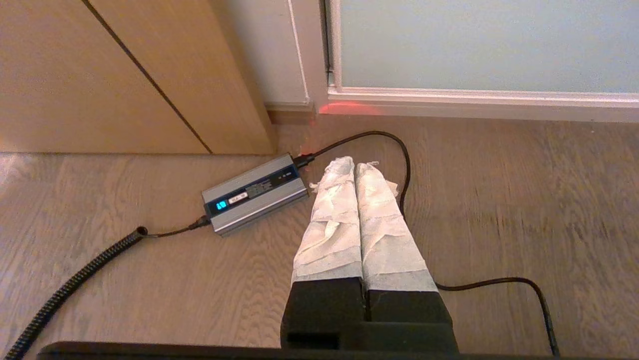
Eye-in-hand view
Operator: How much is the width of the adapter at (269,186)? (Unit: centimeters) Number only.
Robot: 11.1
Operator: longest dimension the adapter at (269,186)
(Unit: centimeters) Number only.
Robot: 22.8
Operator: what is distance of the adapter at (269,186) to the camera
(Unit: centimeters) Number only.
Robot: 75.2
